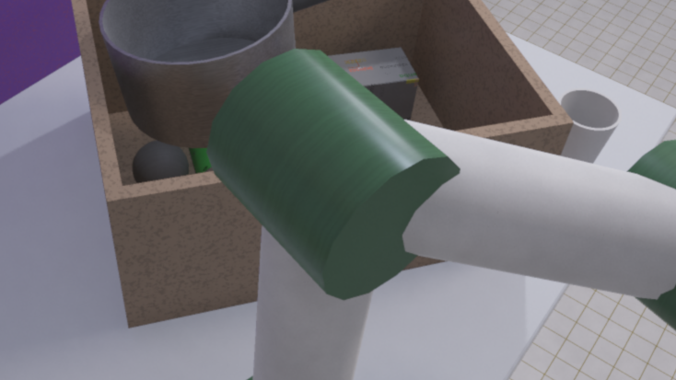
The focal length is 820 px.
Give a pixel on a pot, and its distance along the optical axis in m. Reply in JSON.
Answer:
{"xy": [217, 25], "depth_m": 0.823}

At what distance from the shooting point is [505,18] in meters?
2.19

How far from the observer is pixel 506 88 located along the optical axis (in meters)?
0.79

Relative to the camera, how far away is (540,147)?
28.61 inches

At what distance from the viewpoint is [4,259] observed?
2.521 feet

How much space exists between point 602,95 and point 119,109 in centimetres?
53.1

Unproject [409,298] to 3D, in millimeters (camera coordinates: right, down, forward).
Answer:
(68, 103, 780)

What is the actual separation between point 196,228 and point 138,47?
8.95 inches

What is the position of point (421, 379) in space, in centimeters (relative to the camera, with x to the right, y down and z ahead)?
(7.3, 16.7, 72.2)

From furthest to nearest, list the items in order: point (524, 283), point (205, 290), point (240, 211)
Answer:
point (524, 283) > point (205, 290) > point (240, 211)

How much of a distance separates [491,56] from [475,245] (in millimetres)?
490

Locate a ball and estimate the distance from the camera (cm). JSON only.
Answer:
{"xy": [159, 162], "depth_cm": 79.7}

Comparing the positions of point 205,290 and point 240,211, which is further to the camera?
point 205,290

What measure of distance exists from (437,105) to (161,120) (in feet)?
1.20

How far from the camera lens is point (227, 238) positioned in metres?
0.68

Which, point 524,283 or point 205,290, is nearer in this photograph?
point 205,290

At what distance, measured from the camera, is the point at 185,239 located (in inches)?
26.21

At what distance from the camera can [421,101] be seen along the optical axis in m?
0.97

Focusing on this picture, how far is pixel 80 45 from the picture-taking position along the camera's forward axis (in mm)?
728

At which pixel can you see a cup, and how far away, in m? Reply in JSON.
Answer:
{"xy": [591, 115], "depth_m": 0.896}
